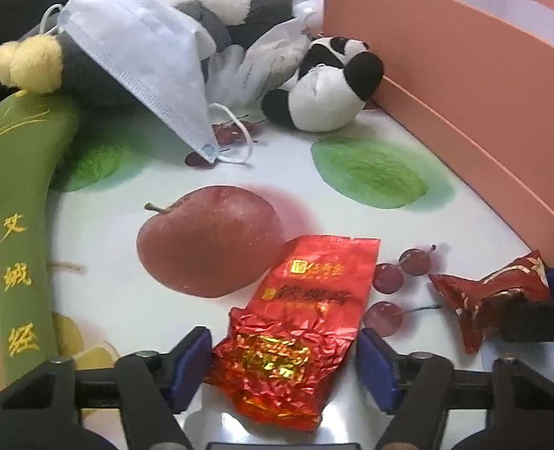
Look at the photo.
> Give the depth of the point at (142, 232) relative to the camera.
22.7 cm, roughly.
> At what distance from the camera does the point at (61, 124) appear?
The camera is 25.1 cm from the point at (61, 124).
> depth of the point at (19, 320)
14.6 cm, roughly.
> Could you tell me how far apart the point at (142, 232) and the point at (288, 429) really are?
They're about 14.7 cm apart.
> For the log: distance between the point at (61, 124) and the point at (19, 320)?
Estimated: 16.2 cm.
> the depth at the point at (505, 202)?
Depth: 22.6 cm.
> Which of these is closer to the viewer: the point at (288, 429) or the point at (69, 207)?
the point at (288, 429)
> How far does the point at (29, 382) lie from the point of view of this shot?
7.4 cm, roughly.
